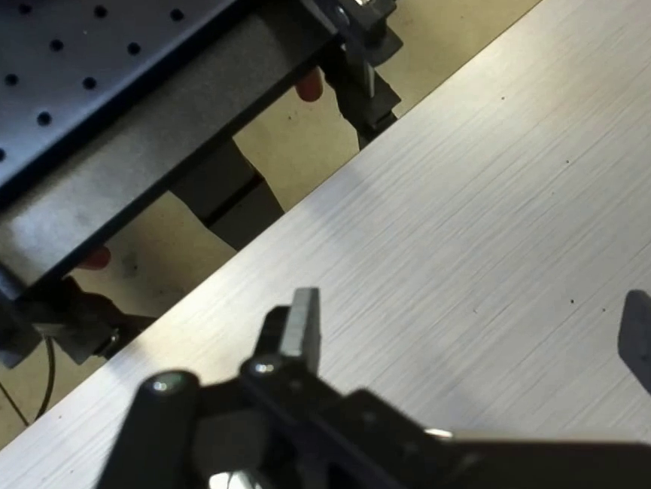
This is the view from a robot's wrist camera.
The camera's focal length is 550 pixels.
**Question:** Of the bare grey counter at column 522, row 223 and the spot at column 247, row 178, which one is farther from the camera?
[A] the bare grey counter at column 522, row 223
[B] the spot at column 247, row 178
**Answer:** B

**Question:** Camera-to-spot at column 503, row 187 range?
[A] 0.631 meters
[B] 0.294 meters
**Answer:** B

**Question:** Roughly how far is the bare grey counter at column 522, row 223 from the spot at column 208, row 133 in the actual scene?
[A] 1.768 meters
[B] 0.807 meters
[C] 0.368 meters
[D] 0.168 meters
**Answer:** D

